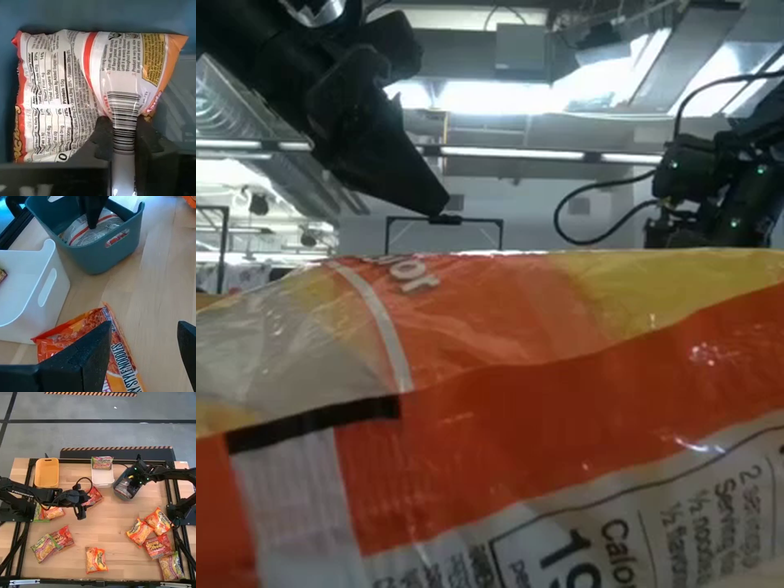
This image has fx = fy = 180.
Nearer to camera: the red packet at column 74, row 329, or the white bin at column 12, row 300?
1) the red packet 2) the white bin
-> 1) the red packet
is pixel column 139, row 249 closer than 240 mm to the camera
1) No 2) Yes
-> 1) No
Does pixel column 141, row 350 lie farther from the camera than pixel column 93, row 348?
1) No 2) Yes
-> 2) Yes
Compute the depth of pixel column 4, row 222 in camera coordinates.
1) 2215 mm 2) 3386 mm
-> 1) 2215 mm
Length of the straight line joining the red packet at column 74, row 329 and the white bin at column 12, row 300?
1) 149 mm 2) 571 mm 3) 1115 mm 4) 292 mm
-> 1) 149 mm
